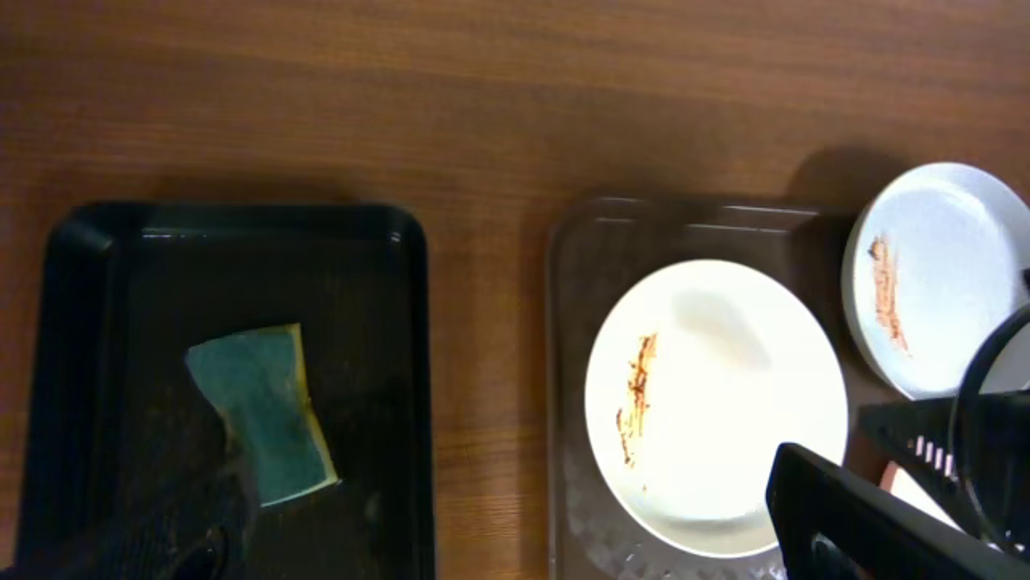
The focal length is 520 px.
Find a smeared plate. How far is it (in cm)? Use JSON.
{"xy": [745, 384], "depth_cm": 36.4}
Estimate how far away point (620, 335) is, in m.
0.344
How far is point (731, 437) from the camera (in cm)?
35.5
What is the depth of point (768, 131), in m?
0.412
